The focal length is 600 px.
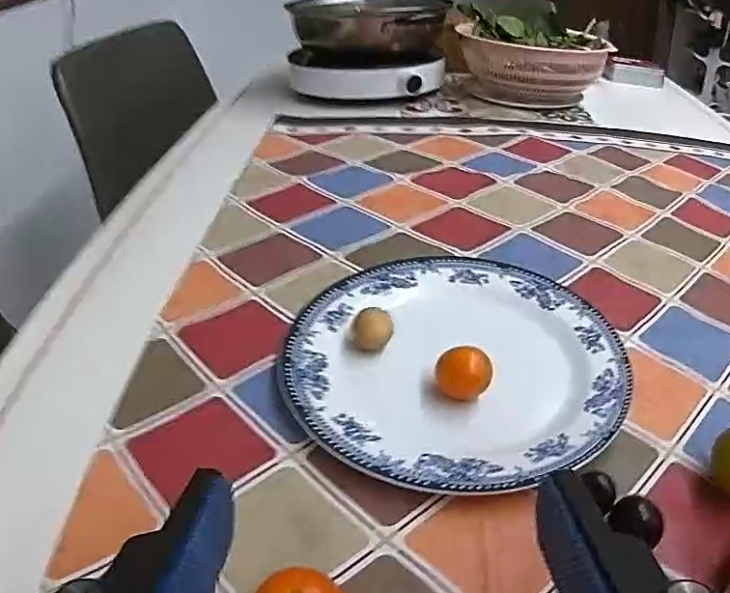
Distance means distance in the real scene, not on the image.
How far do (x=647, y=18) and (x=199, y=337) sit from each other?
8.240 ft

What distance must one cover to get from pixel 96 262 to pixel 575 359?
412 millimetres

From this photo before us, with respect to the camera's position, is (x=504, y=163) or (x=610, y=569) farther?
(x=504, y=163)

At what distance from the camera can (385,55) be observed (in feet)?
2.754

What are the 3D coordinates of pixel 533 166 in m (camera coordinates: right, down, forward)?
(0.194, -0.152, 0.657)

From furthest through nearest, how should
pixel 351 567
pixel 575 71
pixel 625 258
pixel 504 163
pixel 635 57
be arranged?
pixel 635 57 → pixel 575 71 → pixel 504 163 → pixel 625 258 → pixel 351 567

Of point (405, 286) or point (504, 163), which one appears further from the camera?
point (504, 163)

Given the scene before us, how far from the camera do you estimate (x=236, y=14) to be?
1.891m

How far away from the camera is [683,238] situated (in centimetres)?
51.8

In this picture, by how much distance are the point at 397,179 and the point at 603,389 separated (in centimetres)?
35.9

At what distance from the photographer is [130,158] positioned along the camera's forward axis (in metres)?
0.872

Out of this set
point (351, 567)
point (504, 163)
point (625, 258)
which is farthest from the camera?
point (504, 163)

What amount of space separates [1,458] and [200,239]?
10.88 inches

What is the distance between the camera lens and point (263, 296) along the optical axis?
0.451 metres

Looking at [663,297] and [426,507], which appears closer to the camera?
[426,507]

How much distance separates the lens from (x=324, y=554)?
266 mm

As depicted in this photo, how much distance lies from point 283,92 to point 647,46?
196.7 cm

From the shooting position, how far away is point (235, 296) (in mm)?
451

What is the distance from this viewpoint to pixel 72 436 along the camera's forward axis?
0.329 m

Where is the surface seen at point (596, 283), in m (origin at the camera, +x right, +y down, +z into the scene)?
(0.186, -0.012, 0.453)

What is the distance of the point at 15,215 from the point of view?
107.0 centimetres

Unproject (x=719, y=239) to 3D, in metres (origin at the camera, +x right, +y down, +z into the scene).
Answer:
(0.356, -0.062, 0.521)

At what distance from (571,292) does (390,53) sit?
0.563 m
